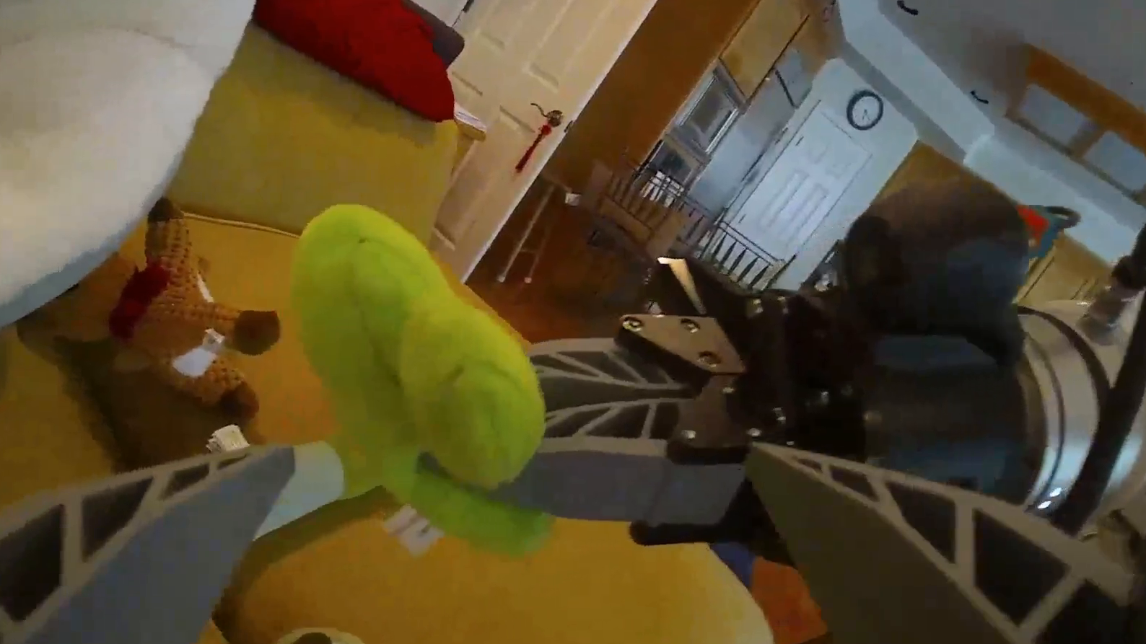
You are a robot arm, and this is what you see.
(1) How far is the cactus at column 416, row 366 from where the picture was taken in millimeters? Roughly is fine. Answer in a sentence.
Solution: The camera sees the cactus at column 416, row 366 at a depth of 141 mm.
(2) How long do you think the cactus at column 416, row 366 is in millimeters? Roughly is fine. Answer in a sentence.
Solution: In real life, the cactus at column 416, row 366 is about 85 mm long.
